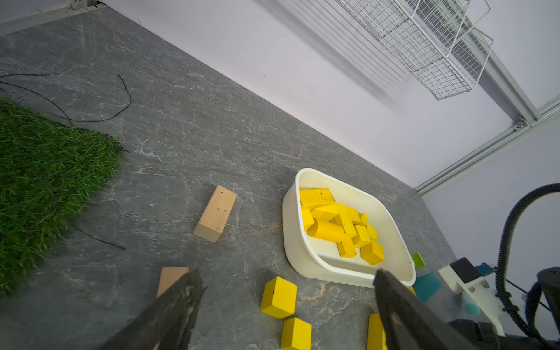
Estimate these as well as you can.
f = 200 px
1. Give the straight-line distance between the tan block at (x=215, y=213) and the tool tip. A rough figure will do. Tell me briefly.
approx 17 cm
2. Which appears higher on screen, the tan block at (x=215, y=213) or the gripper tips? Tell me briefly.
The tan block at (x=215, y=213) is higher in the camera image.
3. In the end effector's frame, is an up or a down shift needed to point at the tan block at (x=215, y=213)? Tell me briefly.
You'd move down.
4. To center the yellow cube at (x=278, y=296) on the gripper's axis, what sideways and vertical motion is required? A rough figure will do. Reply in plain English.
0 cm to the left and 13 cm down, then it's aligned.
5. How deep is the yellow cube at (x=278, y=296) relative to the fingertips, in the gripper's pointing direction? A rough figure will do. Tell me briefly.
Around 8 cm to go.
